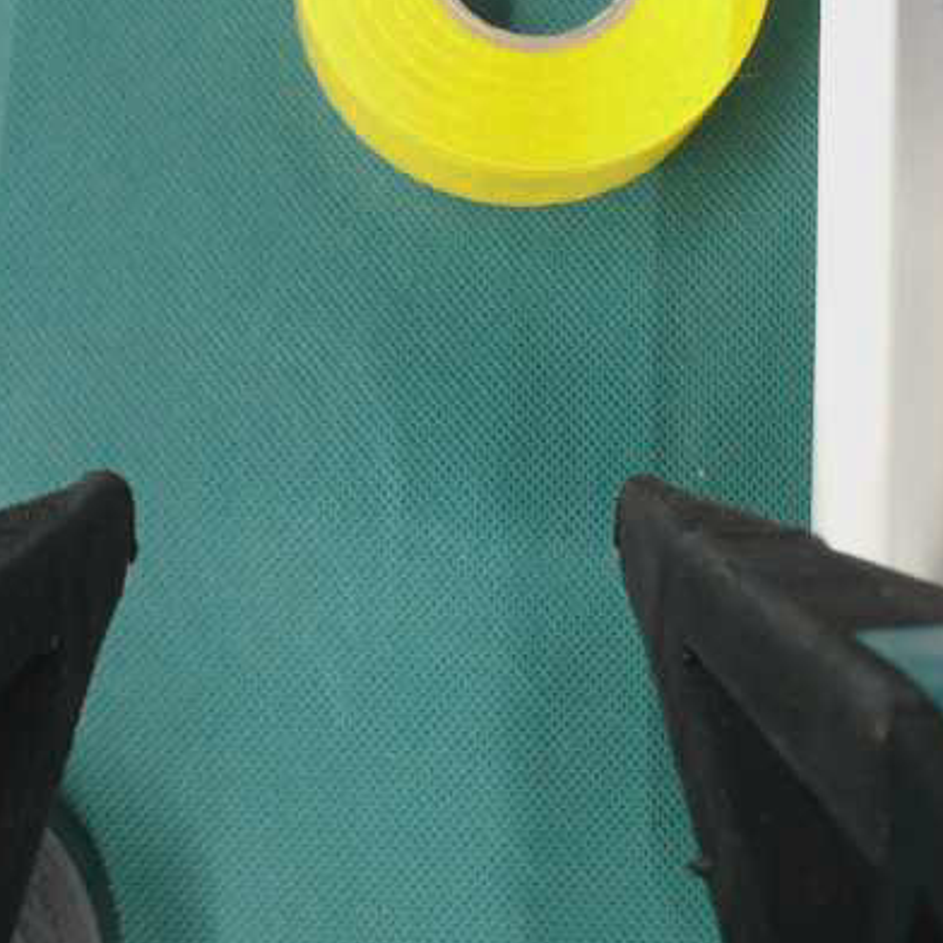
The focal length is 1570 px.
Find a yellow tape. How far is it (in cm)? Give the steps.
Location: (511, 119)
Edge pixels: (304, 36), (756, 36)
Apparent span = 756 − 304 = 452 px
True span ≈ 6.9 cm
Depth = focal length × true span / apparent span = 1570 × 6.9 / 452 = 24.0 cm
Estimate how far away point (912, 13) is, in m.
0.257
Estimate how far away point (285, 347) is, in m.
0.249
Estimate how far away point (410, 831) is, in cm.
24.1
